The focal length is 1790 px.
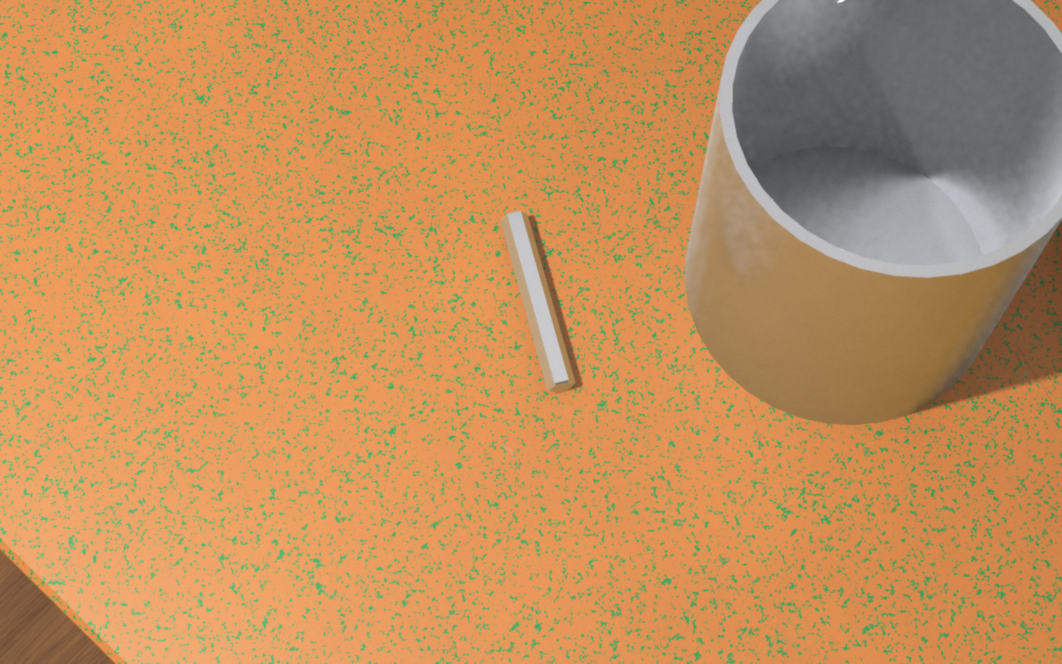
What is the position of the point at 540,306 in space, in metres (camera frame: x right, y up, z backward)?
(0.003, 0.007, -0.496)

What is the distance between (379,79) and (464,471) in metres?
0.13

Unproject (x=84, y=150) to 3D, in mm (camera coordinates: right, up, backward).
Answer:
(-130, 53, -522)

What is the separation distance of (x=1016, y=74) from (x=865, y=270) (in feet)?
0.27

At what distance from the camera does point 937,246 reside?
507 mm

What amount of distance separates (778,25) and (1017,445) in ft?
0.45

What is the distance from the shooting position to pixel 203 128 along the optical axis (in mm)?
525

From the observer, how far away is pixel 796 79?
0.48 metres

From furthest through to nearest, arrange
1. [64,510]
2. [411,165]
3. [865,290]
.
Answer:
[411,165] → [64,510] → [865,290]

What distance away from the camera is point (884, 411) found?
48.2 cm

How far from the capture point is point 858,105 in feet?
1.63

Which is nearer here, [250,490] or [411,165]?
[250,490]

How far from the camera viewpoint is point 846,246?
1.662 feet

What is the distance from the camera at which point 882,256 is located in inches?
19.90

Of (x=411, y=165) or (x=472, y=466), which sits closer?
(x=472, y=466)

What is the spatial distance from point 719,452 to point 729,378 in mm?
22

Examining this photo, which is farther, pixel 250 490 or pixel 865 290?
pixel 250 490

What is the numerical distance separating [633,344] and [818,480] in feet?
0.21

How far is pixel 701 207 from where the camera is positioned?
0.46 meters

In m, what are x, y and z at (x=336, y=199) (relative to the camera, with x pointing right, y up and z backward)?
(-0.056, 0.038, -0.516)

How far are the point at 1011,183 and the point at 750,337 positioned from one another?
0.267 ft

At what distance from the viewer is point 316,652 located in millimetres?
465

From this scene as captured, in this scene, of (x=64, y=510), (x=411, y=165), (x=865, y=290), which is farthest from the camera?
(x=411, y=165)
